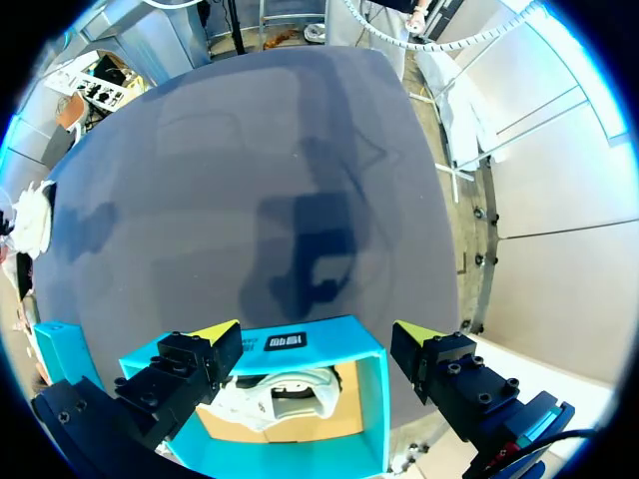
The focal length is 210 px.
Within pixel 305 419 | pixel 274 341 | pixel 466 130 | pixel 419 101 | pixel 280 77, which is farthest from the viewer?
pixel 419 101

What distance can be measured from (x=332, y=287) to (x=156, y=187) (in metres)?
0.398

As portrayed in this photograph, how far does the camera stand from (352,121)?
364 mm

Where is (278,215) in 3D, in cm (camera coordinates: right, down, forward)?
(-6.6, -4.8, 34.1)

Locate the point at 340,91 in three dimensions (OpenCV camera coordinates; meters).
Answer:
(0.049, -0.331, 0.368)

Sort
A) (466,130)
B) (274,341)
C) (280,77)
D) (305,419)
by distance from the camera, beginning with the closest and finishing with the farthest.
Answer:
(274,341) < (305,419) < (280,77) < (466,130)

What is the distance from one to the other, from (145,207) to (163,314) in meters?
0.218

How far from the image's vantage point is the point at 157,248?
0.317 metres

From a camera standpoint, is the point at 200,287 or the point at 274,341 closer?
the point at 274,341

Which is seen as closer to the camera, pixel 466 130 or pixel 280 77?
pixel 280 77

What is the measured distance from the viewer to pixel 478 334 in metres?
1.151

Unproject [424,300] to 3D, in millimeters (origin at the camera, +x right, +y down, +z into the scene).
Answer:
(201, 107, 353)

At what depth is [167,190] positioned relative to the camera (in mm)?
325

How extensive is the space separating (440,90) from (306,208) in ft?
5.483

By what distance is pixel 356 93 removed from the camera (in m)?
0.371

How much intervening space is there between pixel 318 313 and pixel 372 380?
0.143m

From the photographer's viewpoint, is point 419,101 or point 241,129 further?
point 419,101

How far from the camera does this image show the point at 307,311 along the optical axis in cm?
33.5

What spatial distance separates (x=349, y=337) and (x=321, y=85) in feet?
1.578

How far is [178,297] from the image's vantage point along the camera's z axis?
1.036 feet

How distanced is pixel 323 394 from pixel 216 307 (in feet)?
0.737

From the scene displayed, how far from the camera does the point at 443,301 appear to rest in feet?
1.170

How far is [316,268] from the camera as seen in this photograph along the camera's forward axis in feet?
1.116
